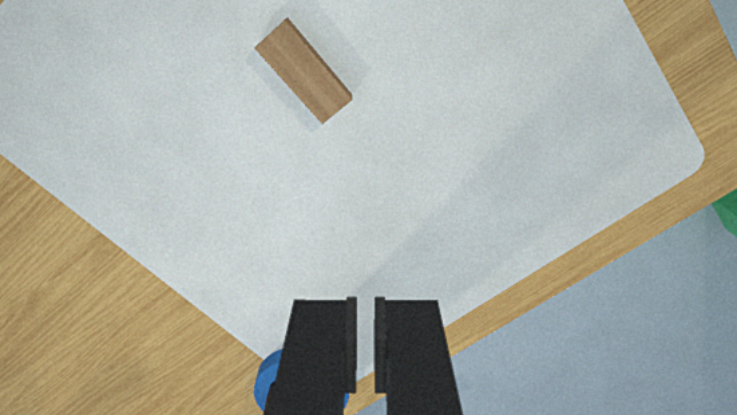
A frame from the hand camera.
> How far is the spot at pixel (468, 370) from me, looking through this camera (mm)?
The spot at pixel (468, 370) is at a depth of 1779 millimeters.
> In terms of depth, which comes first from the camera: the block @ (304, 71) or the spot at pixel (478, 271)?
Between the spot at pixel (478, 271) and the block @ (304, 71), the nearer to the camera turns out to be the block @ (304, 71).
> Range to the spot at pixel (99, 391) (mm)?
Relative to the camera, the spot at pixel (99, 391) sits at a depth of 477 millimeters.
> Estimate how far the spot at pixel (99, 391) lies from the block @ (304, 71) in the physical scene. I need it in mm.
The vector from the block @ (304, 71) to the spot at pixel (99, 391) has a length of 384 millimeters.
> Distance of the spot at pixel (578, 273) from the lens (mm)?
Along the camera's viewing axis, the spot at pixel (578, 273) is 421 millimeters out.
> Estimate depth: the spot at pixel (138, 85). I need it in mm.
The range from the camera to the spot at pixel (138, 85) is 336 millimeters.
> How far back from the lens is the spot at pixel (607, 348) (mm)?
The depth at the spot at pixel (607, 348) is 1742 millimeters.
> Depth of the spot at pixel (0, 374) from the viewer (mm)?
From where the picture was taken, the spot at pixel (0, 374) is about 464 millimeters away.
